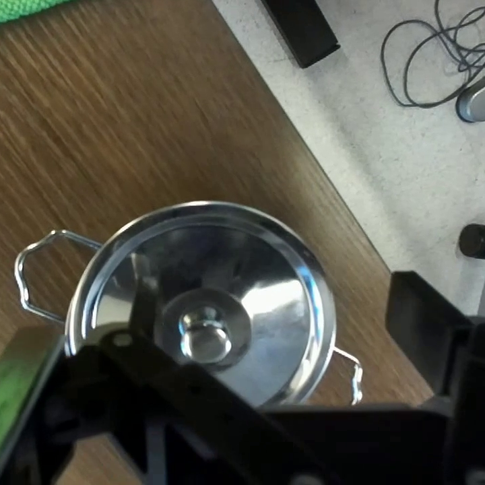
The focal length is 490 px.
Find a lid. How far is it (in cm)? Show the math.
Pixel: (227, 265)
Edges: (92, 260), (334, 330)
Apparent span = sqrt((334 - 92)**2 + (330 - 260)**2) = 252 px
True span ~ 10.0 cm
Distance = focal length * true span / apparent span = 490 * 10.0 / 252 = 19.4 cm
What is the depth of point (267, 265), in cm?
19.3
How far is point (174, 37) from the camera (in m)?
0.20
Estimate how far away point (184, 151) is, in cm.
20.4
